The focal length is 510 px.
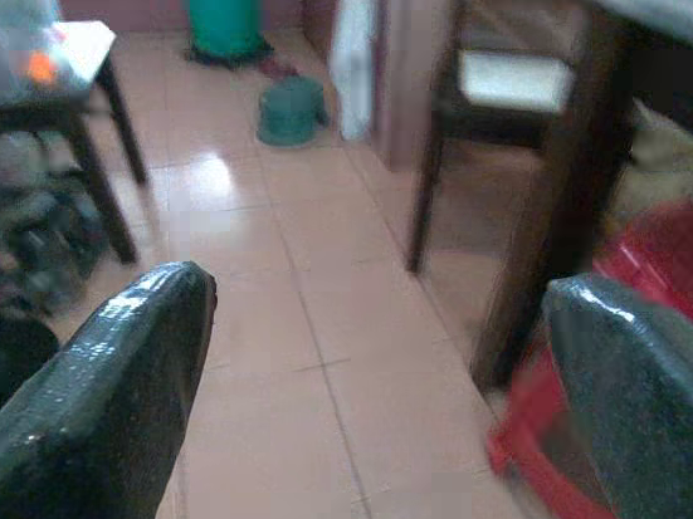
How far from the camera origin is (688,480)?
62 millimetres

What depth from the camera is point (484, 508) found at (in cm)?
83.3

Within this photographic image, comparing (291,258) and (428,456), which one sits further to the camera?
(291,258)

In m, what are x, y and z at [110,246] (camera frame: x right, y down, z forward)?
(-0.577, -0.031, 1.253)

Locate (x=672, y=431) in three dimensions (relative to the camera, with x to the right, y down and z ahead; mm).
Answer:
(42, 22, 65)

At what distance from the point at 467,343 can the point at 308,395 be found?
1.126 ft

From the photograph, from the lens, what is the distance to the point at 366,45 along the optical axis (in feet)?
4.734

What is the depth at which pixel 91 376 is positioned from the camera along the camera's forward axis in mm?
64

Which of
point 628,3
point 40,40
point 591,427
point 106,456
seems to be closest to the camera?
point 106,456

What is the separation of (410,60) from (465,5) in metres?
0.200

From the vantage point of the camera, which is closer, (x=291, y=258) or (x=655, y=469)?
(x=655, y=469)

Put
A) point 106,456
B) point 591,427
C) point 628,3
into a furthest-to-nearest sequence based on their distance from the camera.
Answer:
1. point 628,3
2. point 591,427
3. point 106,456

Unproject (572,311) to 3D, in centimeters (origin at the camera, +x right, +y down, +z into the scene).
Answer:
(3.9, 0.9, 8.8)

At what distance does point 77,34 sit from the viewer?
1141 mm

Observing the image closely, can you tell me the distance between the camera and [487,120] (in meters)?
0.927

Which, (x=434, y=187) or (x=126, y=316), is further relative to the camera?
(x=434, y=187)

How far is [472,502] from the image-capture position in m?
0.839

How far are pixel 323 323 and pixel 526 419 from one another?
470 millimetres

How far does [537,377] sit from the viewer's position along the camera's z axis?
749 millimetres

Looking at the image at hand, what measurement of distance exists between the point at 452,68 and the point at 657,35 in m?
0.628

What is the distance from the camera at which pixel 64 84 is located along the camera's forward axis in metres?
0.971

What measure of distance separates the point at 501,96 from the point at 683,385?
1001 millimetres

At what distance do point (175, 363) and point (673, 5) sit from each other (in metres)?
0.517
